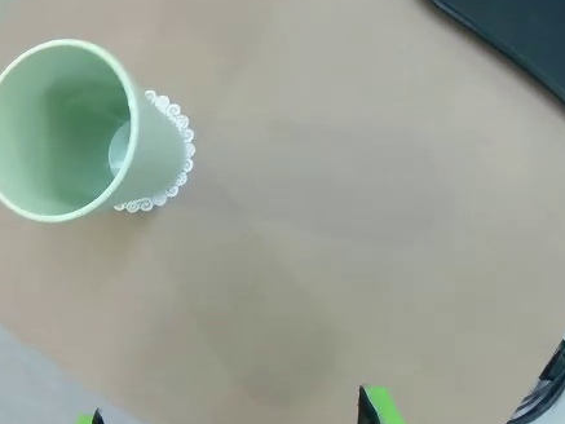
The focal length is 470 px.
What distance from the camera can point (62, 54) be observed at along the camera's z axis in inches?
8.06

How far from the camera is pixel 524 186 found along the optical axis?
0.36 m

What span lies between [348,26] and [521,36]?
0.15m

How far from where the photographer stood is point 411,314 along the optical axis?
36.6cm

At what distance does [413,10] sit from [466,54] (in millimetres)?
57

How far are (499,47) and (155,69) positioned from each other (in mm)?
283

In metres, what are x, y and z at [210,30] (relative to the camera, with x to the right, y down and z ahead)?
(-0.056, -0.146, 0.354)

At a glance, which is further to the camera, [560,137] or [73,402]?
[73,402]

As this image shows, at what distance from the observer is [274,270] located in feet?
1.19

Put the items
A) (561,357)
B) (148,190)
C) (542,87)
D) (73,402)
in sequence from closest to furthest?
1. (148,190)
2. (542,87)
3. (561,357)
4. (73,402)

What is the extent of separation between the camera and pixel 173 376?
1.198 feet

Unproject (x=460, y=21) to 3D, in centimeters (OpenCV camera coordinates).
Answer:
(14.8, -15.6, 34.4)

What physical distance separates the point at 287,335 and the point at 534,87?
0.30 metres

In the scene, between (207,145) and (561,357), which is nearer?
(207,145)

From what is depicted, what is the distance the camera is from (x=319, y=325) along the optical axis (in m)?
0.36

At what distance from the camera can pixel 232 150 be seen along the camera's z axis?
358 mm

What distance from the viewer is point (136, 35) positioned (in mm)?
353

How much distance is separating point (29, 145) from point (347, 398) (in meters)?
0.31

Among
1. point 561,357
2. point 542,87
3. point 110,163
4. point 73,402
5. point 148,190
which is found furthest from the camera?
point 73,402

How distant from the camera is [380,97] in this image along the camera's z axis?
1.175ft

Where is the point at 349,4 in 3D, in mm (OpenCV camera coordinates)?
(57, -169, 355)

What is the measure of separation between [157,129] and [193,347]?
7.76 inches

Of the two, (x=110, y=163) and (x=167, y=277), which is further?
(x=167, y=277)
